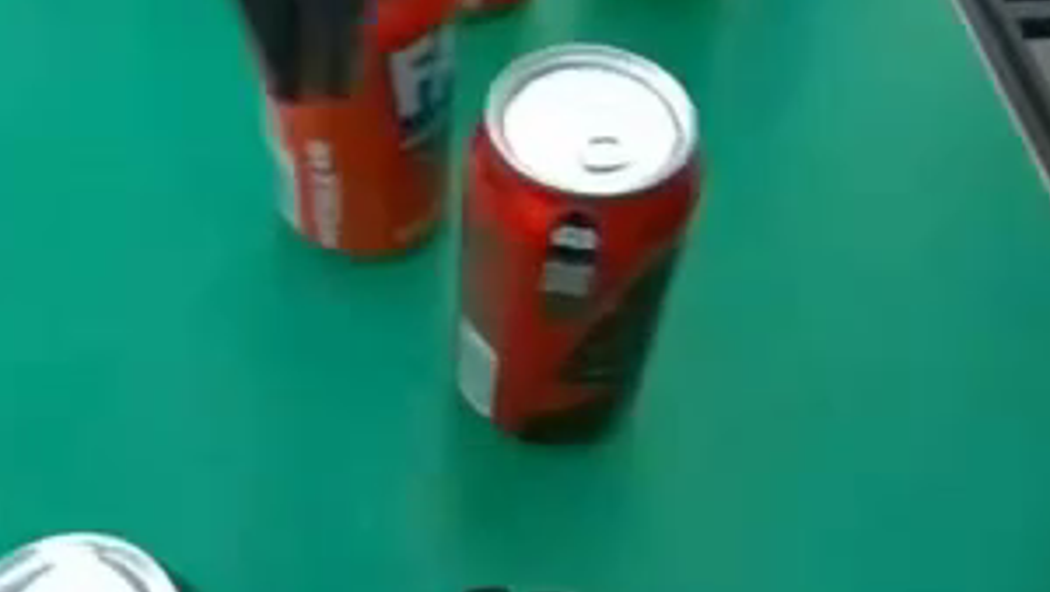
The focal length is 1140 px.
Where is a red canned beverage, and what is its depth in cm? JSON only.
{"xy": [589, 145], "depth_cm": 29.3}
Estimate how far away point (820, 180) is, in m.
0.447
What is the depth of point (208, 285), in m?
0.419
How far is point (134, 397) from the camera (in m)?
0.394
